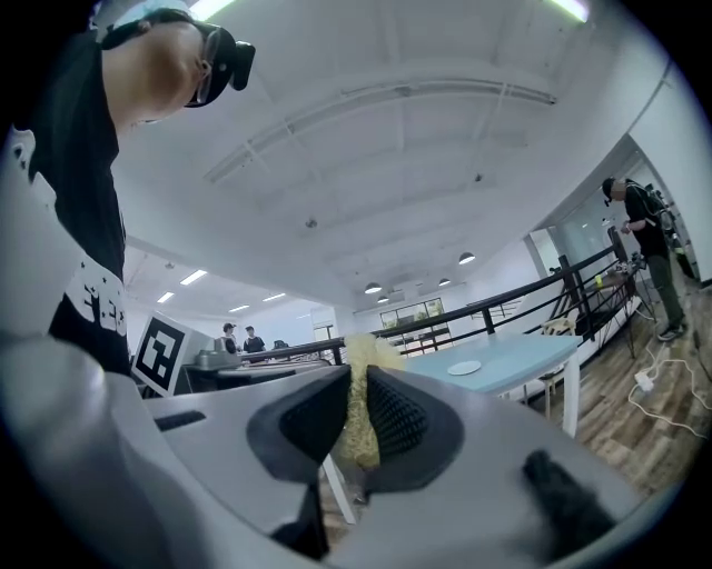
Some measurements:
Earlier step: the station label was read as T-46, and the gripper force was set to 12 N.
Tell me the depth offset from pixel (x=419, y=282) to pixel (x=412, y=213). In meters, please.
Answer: Around -2.41 m
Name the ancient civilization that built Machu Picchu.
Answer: The Inca
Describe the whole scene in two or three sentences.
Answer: A gripper with dark textured jaws holds a crinkly, yellowish item in a bright indoor space with a white ceiling. Beyond it is a light blue table with a white round dish on it, and a dark railing runs across the background. A person in a black top is close by on the left, and other people stand farther away.
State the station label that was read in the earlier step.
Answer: The station label was read as T-46.
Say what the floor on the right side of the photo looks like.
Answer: The floor has a brown wood-plank look.
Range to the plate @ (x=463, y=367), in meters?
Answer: Around 0.66 m
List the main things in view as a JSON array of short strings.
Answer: ["gripper jaws", "yellowish item held in the jaws", "light blue table", "white plate", "black-and-white square marker", "black railing", "people", "white cable", "ceiling lights"]
